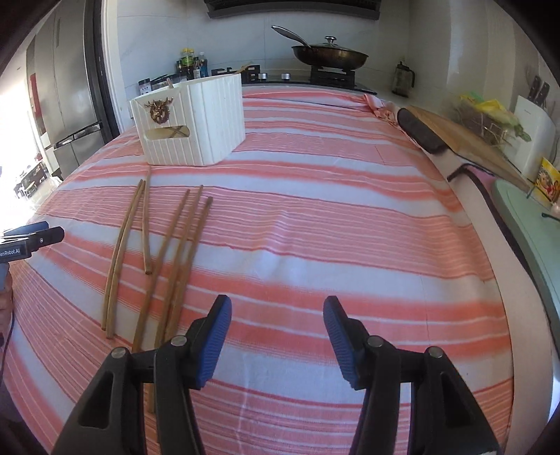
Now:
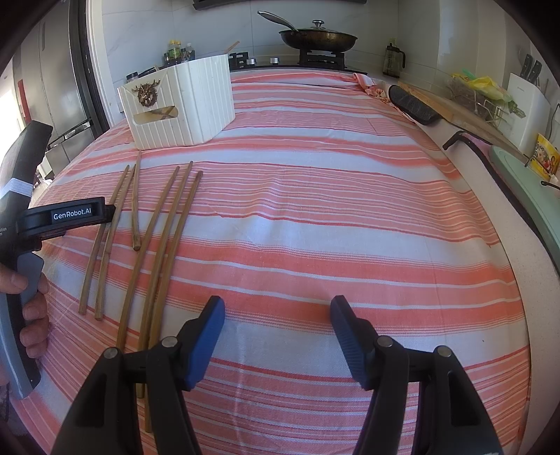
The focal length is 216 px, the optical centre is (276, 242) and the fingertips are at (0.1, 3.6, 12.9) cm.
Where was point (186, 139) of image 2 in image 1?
[196, 159]
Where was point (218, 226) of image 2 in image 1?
[227, 258]
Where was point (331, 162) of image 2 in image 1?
[338, 195]
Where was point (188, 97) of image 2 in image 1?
[200, 118]
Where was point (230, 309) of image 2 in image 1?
[237, 339]
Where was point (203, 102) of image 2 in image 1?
[215, 124]
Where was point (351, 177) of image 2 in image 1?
[355, 212]
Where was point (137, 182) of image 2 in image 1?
[147, 201]
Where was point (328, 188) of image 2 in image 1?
[332, 223]
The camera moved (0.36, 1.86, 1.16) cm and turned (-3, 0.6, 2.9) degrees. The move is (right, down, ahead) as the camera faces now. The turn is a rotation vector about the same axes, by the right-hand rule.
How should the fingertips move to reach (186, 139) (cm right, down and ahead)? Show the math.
In image 1: (196, 159)
Lens distortion: too large to triangulate
Estimated depth ≈ 26.2 cm
Right of the camera ≈ -12.8 cm
Down from the camera ≈ -14.7 cm
From the fingertips = (right, down, depth) − fingertips = (-12.8, -14.7, 26.2) − (0.1, 3.6, 12.9) = (-12.9, -18.3, 13.3) cm
Between the fingers? no
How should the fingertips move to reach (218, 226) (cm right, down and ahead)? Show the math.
In image 1: (227, 258)
Lens distortion: small
With the camera's turn undone = (227, 258) rotated by (3, -0.6, -2.9) degrees = (225, 249)
Parallax in y = 249 − 226 = 23 px
Pixels from centre = 249 − 242 = 7 px
Depth = (focal length × move down − pixels from centre × move ahead) / parallax = (216 × 1.86 − 7 × 1.16) / 23 = (401.76 − 8.12) / 23 = 393.64 / 23 = 17.1 cm
Right of the camera = (x − centre x) × depth / focal length = (218 − 276) × 17.1 / 216 = -4.6 cm
Down from the camera = (y − centre y) × depth / focal length = (226 − 242) × 17.1 / 216 = -1.3 cm
From the fingertips = (right, down, depth) − fingertips = (-4.6, -1.3, 17.1) − (0.1, 3.6, 12.9) = (-4.7, -4.9, 4.2) cm
Between the fingers? no
